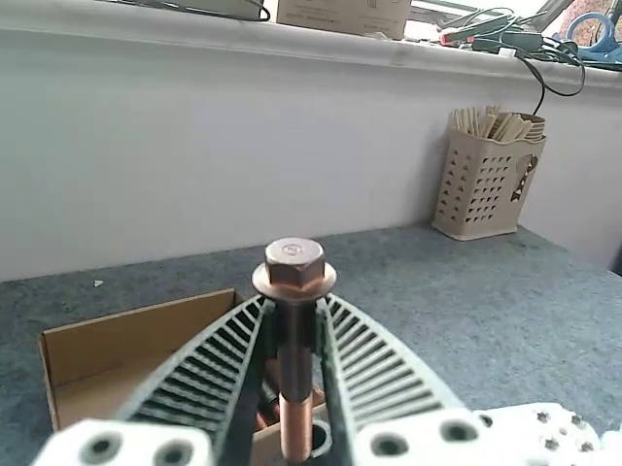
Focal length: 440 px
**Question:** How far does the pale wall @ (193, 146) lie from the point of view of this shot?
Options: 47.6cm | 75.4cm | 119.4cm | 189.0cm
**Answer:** 47.6cm

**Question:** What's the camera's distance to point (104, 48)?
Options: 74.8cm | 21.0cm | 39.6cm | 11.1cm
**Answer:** 39.6cm

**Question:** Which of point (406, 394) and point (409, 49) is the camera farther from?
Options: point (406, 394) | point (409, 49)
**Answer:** point (409, 49)

